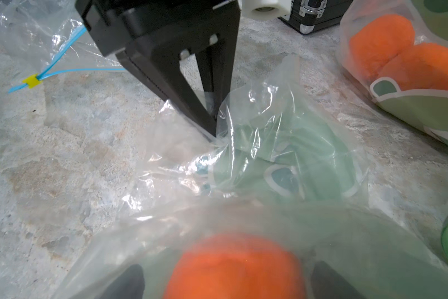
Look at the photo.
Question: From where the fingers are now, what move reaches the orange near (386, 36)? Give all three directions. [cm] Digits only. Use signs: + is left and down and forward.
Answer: [-18.5, -11.5, 19.4]

